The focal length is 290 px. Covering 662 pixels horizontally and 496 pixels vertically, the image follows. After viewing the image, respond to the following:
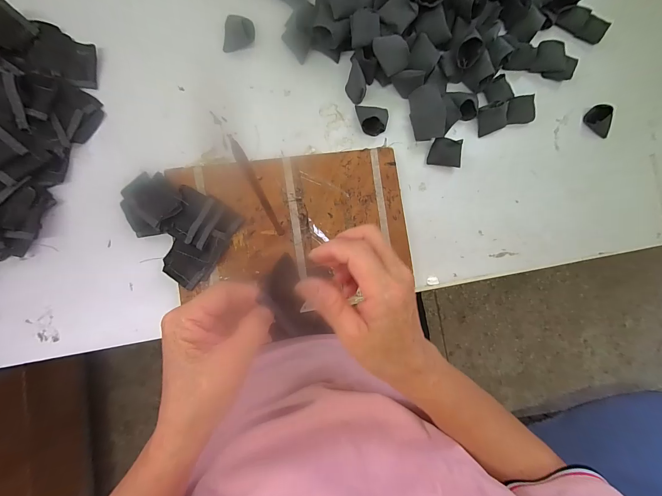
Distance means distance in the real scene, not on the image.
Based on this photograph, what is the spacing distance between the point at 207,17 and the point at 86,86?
16.8 centimetres

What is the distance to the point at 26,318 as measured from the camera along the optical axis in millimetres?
318

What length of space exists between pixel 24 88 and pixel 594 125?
69.2 cm

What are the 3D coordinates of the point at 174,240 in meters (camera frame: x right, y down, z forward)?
(-0.174, -0.008, 0.327)

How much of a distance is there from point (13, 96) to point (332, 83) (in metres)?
0.337

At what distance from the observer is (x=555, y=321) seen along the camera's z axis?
3.967ft

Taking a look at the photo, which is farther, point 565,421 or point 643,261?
point 643,261

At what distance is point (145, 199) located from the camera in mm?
320

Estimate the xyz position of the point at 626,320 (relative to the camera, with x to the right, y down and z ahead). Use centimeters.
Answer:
(122.2, 30.0, 120.8)

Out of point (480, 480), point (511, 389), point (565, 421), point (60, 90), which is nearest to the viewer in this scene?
point (480, 480)

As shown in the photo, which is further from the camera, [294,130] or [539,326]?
[539,326]

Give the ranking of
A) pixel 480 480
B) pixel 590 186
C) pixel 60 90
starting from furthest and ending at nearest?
pixel 590 186 > pixel 60 90 > pixel 480 480

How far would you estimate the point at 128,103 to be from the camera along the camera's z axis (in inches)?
13.58

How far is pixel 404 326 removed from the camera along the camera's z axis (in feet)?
0.632

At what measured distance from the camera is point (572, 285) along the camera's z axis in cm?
122.4

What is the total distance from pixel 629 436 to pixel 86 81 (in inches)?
58.74

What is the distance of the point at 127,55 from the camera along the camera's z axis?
0.349 m

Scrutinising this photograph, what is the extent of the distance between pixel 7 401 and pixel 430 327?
1216 millimetres

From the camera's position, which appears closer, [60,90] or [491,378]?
[60,90]

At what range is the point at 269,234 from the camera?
1.126 feet

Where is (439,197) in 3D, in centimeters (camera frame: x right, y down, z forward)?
(14.4, -6.7, 38.6)

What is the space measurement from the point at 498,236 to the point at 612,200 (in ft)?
0.619

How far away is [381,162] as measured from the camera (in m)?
0.366
